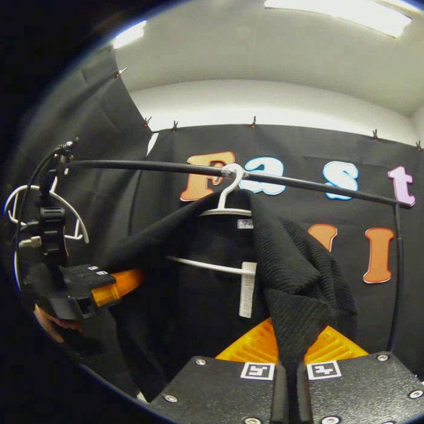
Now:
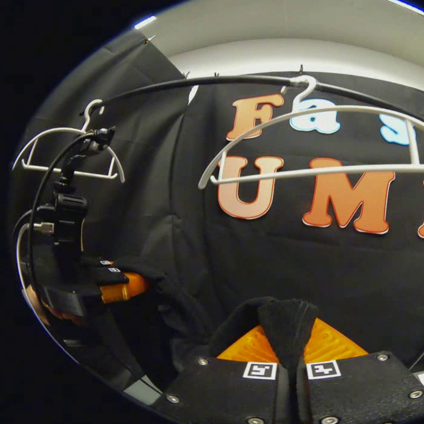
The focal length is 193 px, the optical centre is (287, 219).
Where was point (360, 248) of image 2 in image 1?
hidden
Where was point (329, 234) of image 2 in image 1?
hidden
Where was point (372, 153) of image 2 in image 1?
[315, 211]
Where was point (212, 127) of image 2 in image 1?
[168, 182]
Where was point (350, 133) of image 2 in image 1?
[294, 193]
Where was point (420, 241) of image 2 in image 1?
[367, 286]
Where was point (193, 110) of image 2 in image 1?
[151, 164]
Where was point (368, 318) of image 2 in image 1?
hidden
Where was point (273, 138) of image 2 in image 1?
hidden
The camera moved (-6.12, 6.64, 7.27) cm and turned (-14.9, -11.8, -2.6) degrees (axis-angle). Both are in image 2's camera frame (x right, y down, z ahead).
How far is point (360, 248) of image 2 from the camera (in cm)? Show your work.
Match in image 1: hidden, so can't triangulate
Estimated depth ≈ 75.9 cm
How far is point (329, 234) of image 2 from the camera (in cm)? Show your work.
Match in image 1: hidden, so can't triangulate
Estimated depth ≈ 78.6 cm
